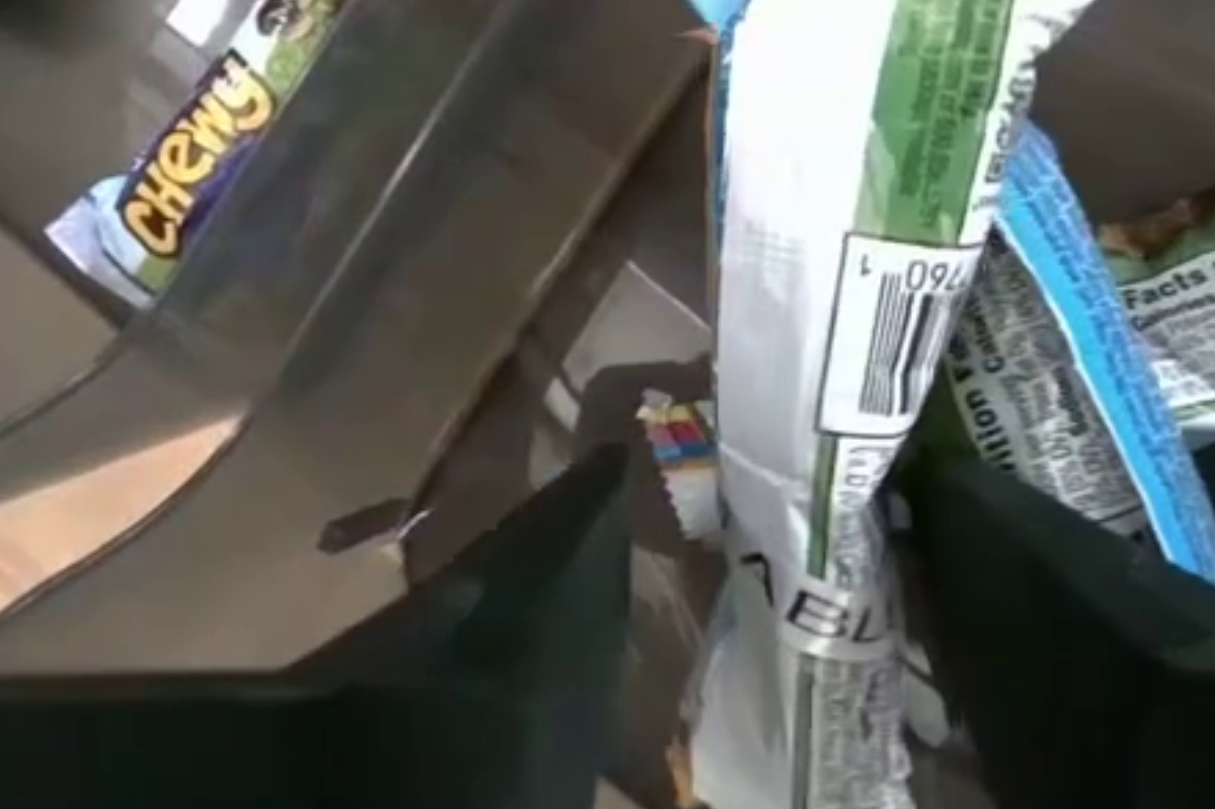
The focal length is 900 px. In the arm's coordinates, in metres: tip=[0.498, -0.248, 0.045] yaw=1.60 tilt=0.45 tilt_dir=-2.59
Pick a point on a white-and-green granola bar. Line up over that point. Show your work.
White-and-green granola bar: pixel (854, 238)
Going straight down, the gripper lands at: (775, 476)
Gap right in the image ≈ 0.011 m
Gap up in the image ≈ 0.027 m
Image right, in the arm's axes = (cos(yaw), sin(yaw)) = (cos(1.60), sin(1.60)) = (-0.029, 1.000)
Image up, in the arm's axes = (-sin(yaw), cos(yaw)) = (-1.000, -0.029)
Move = gap right * image right + gap up * image up = 0.011 * (-0.029, 1.000) + 0.027 * (-1.000, -0.029) = (-0.027, 0.010) m
Target = tip + move = (0.498, -0.248) + (-0.027, 0.010) = (0.471, -0.238) m
Length of the move = sqrt((-0.027)^2 + 0.010^2) = 0.029 m
Already lined up (within 0.02 m)? 0.029 >= 0.02, so no
